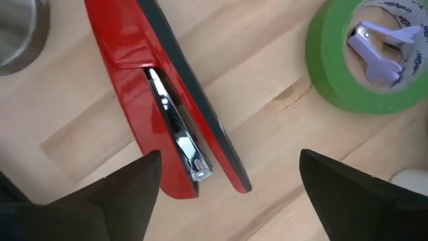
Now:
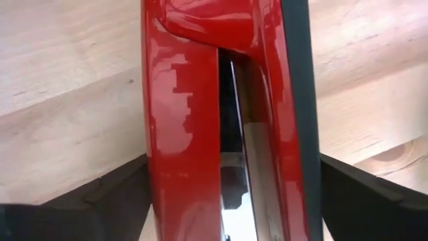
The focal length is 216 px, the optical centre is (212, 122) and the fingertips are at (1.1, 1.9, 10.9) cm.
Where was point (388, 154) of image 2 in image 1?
[284, 94]
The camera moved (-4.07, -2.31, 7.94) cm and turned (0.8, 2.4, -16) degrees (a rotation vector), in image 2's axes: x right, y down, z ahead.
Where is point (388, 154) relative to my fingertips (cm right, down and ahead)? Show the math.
Match in image 1: (284, 94)
Lens distortion: small
With the camera's turn undone = (284, 94) rotated by (-0.8, -2.4, 16) degrees = (279, 117)
Disparity in x = 279 − 388 = -109 px
Pixels from centre = 279 − 212 = 67 px
Depth = (focal length × move right − pixels from centre × move ahead) ÷ disparity = (216 × (-4.07) − 67 × 7.94) ÷ (-109) = (-879.12 − 531.98) ÷ (-109) = -1411.1 ÷ (-109) = 12.9 cm
Right of the camera ≈ 10.7 cm
Down from the camera ≈ 1.9 cm
Offset = (right, down, depth) − fingertips = (10.7, 1.9, 12.9) − (1.1, 1.9, 10.9) = (9.6, 0.0, 2.0) cm
Between the fingers? no
